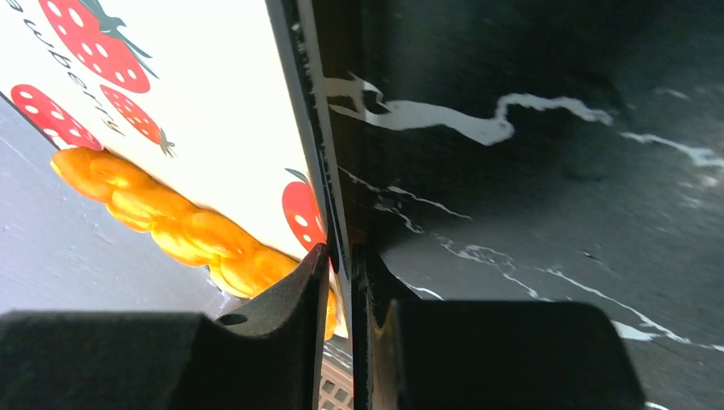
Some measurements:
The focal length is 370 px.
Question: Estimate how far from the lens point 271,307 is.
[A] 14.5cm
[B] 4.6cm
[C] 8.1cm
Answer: C

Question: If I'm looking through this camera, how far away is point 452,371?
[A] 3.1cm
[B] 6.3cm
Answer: A

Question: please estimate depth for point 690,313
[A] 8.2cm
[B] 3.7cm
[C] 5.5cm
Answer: A

